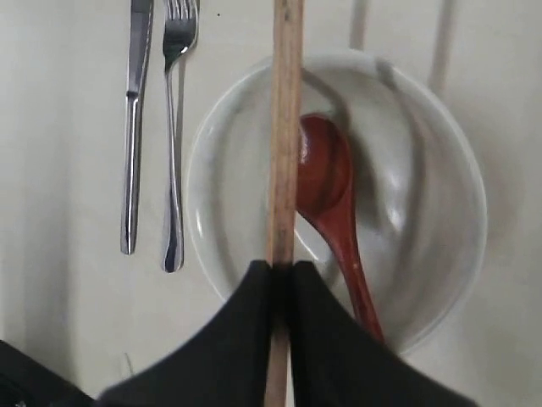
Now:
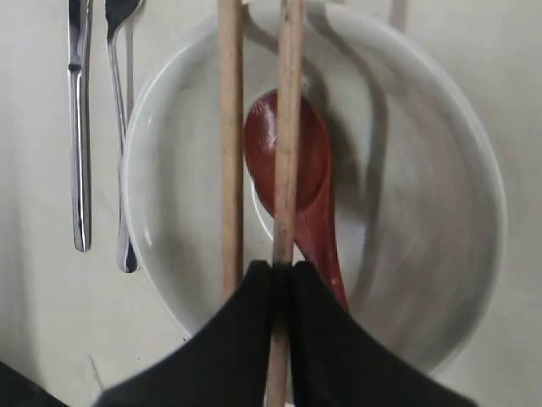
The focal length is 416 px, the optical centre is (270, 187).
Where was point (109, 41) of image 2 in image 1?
[166, 73]
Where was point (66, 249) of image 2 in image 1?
[112, 253]
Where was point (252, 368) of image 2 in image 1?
on the gripper
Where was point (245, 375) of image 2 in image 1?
on the gripper
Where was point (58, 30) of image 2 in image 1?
[118, 64]
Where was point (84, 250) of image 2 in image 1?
[129, 253]
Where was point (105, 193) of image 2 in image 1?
[151, 202]
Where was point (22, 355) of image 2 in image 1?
[59, 354]
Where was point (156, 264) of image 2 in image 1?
[207, 254]
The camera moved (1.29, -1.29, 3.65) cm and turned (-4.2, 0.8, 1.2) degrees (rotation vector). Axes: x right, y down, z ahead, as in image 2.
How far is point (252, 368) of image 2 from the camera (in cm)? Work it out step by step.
In image 1: it moves with the camera, so can't triangulate
Depth ≈ 6.6 cm
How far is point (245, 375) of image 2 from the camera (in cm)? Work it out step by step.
In image 1: it moves with the camera, so can't triangulate
Depth ≈ 6.3 cm
